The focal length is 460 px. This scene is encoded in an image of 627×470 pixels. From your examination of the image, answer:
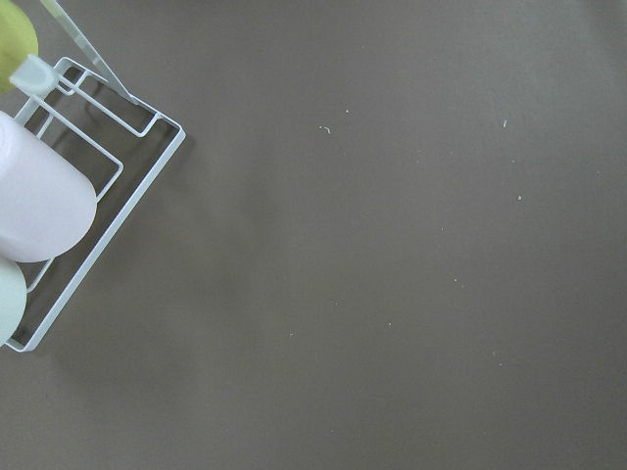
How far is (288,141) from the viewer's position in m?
0.409

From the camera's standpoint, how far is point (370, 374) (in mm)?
376

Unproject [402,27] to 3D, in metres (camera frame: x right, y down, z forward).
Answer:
(0.084, -0.199, 0.432)

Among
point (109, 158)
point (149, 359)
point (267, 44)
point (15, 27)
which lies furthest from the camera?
point (267, 44)

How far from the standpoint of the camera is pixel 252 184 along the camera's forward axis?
15.81 inches

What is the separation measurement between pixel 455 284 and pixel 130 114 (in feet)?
1.061

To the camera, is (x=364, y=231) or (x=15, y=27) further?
(x=364, y=231)

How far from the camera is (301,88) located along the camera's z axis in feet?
1.374

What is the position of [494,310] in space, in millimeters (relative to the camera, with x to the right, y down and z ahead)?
(153, 62, 388)

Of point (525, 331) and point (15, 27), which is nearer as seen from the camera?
point (15, 27)

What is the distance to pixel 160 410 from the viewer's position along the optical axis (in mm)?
367

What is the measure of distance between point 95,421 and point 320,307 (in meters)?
0.202

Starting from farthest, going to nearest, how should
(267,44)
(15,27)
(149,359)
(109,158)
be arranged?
(267,44), (109,158), (149,359), (15,27)

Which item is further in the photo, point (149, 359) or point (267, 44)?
point (267, 44)

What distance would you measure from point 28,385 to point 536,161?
0.474m

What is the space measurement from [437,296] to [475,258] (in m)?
0.048

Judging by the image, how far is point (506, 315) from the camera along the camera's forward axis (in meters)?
0.388

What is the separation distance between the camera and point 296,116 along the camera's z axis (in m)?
0.414

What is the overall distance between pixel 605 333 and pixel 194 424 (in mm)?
352

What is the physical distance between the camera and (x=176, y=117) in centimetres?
41.1

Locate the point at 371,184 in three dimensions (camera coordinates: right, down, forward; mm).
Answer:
(51, -47, 405)

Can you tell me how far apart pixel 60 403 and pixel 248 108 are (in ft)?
0.965

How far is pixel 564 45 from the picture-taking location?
434 millimetres
